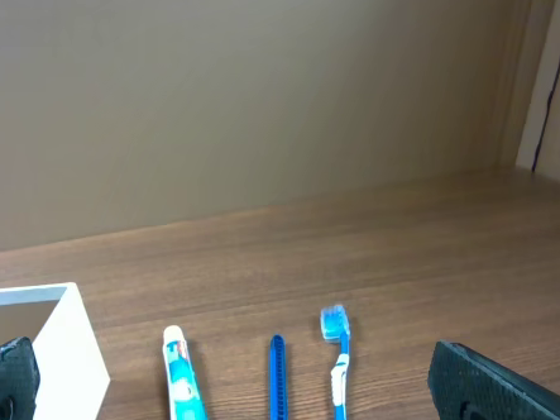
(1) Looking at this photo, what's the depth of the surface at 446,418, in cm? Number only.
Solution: 9.3
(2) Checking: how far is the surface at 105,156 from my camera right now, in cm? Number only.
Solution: 55.1
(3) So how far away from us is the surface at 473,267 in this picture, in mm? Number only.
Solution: 458
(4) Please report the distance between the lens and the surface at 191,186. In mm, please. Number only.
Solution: 603
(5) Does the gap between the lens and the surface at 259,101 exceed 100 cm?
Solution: nope
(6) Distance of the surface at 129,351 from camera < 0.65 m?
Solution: yep
